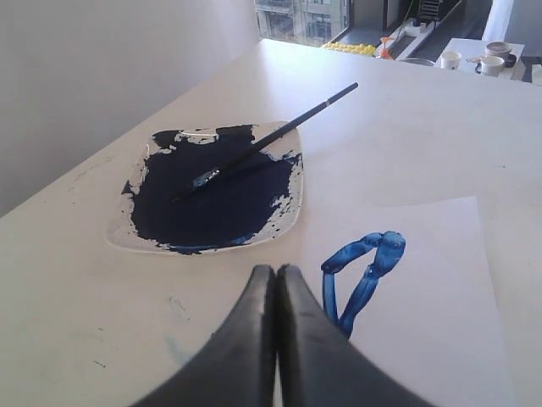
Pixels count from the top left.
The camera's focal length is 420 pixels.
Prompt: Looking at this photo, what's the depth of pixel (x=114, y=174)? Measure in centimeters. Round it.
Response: 61 cm from the camera.

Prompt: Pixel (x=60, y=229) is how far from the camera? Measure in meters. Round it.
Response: It's roughly 0.54 m from the lens.

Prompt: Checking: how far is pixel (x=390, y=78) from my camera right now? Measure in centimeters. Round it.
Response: Its depth is about 73 cm.

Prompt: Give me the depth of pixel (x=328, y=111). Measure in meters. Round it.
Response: Estimated at 0.68 m.

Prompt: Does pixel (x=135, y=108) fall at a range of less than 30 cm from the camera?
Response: nope

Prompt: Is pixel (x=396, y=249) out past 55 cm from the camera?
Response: nope

